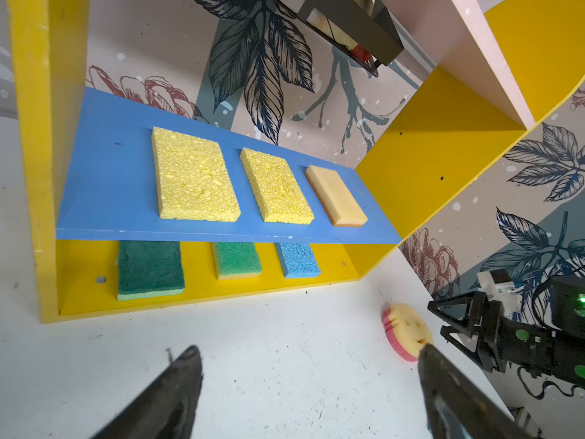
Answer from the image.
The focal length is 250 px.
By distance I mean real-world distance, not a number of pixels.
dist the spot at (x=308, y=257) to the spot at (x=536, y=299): 57.6 cm.
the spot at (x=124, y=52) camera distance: 42.6 cm.
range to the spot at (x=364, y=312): 51.3 cm.
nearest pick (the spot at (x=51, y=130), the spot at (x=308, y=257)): The spot at (x=51, y=130).
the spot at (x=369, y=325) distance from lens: 49.4 cm.
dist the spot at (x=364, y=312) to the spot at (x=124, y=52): 62.6 cm.
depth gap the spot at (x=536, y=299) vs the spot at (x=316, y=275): 8.2 cm.
